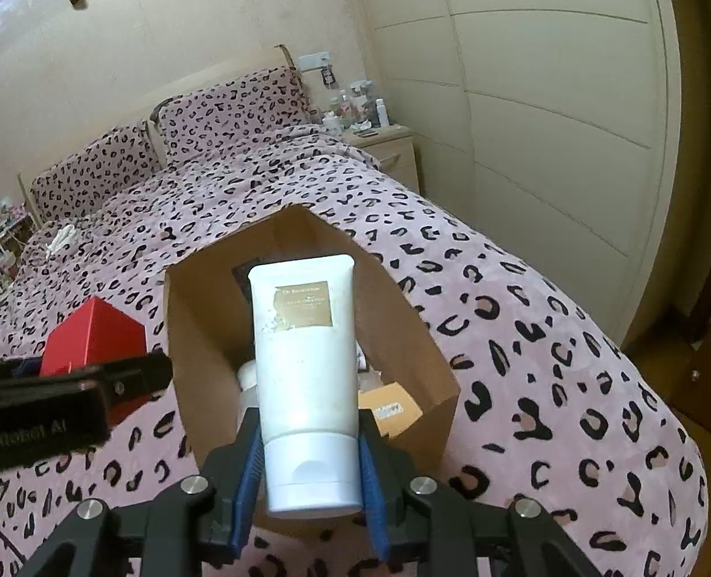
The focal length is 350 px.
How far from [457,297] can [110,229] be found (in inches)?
45.40

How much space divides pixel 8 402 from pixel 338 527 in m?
0.283

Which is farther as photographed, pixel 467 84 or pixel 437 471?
pixel 467 84

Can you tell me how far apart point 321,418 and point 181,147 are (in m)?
1.716

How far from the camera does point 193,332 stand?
294 millimetres

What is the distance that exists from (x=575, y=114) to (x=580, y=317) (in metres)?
0.655

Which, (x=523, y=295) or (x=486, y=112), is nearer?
(x=523, y=295)

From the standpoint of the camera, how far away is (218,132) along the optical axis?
1.464 meters

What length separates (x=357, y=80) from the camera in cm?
174.5

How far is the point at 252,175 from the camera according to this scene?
1.018 meters

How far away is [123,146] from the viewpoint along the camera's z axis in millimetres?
1344

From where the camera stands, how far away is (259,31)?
4.660 feet

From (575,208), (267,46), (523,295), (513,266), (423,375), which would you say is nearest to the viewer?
(423,375)

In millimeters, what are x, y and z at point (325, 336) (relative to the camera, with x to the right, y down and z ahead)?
(-10, 16, 116)

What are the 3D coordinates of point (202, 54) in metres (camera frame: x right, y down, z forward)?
(-0.710, -1.216, 1.370)

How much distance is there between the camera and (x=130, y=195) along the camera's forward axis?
1.227 metres

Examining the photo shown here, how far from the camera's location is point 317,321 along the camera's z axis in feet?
0.390

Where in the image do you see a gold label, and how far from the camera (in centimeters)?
(304, 306), 12.4 centimeters
